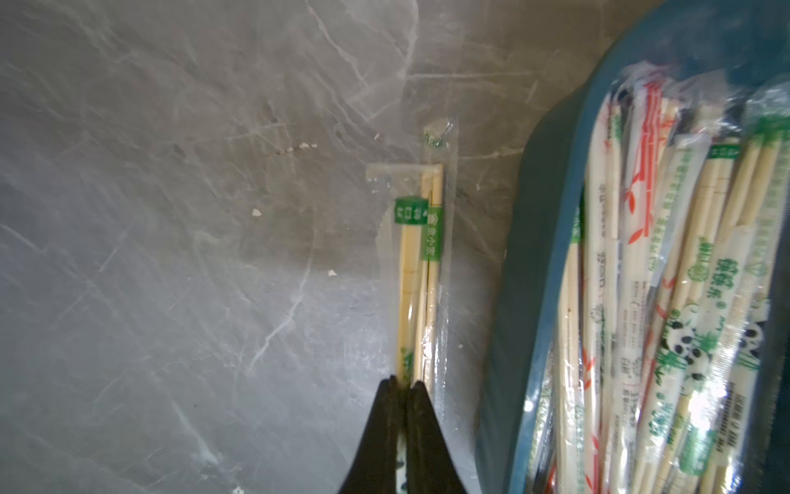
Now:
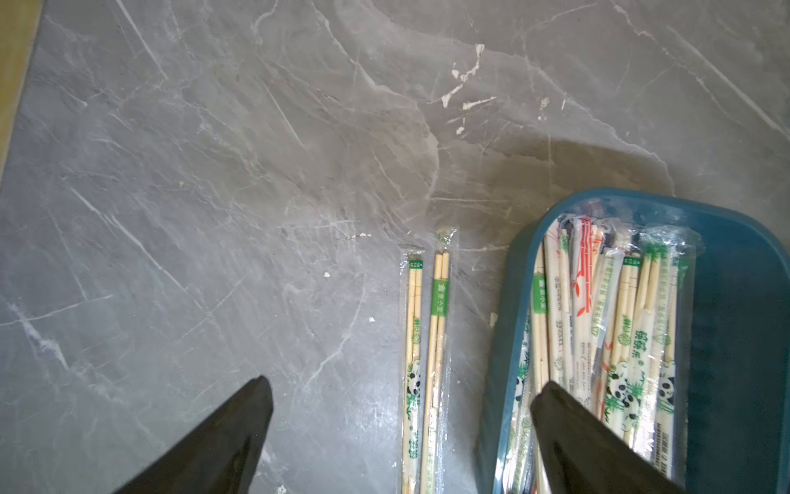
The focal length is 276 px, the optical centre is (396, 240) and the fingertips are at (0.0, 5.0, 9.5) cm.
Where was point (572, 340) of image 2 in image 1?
[619, 278]
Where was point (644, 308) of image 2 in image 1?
[737, 224]
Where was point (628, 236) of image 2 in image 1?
[722, 110]
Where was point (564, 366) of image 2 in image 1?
[605, 316]
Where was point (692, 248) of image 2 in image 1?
out of view
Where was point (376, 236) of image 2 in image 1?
[326, 147]
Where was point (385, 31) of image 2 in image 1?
out of view
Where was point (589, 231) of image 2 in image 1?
[657, 107]
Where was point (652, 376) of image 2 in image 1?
[734, 321]
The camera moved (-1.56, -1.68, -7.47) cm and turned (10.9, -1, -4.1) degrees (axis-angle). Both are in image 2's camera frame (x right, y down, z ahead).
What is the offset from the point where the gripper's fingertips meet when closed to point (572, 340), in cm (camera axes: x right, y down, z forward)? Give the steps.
Match in image 1: (619, 278)
Lens distortion: small
Without the rotation = (619, 278) rotated by (-10.9, 1, 4.1) degrees = (634, 352)
Shift in x = 634 − 572 = 62 px
Pixels from centre = 634 − 396 = 238 px
Depth = (focal length × move right − pixels from centre × move ahead) ÷ shift = (276 × (-1.56) − 238 × (-7.47)) ÷ 62 = (-430.56 − (-1777.86)) ÷ 62 = 1347.3 ÷ 62 = 21.7 cm
Right of the camera ≈ 13.8 cm
Down from the camera ≈ 7.3 cm
From the fingertips = (right, down, depth) − fingertips = (13.8, 7.3, 21.7) − (0.0, 5.0, 9.5) = (13.8, 2.3, 12.2) cm
If I closed now, would that point be between the fingertips? no
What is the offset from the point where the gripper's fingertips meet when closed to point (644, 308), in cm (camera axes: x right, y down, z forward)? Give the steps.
Match in image 1: (737, 224)
Lens distortion: small
Without the rotation = (737, 224) rotated by (-10.9, 1, 4.1) degrees = (753, 303)
Shift in x = 753 − 644 = 109 px
Pixels from centre = 753 − 396 = 357 px
Depth = (focal length × move right − pixels from centre × move ahead) ÷ shift = (276 × (-1.56) − 357 × (-7.47)) ÷ 109 = (-430.56 − (-2666.79)) ÷ 109 = 2236.23 ÷ 109 = 20.5 cm
Right of the camera ≈ 18.5 cm
Down from the camera ≈ 4.7 cm
From the fingertips = (right, down, depth) − fingertips = (18.5, 4.7, 20.5) − (0.0, 5.0, 9.5) = (18.5, -0.3, 11.0) cm
If I closed now, would that point be between the fingertips? no
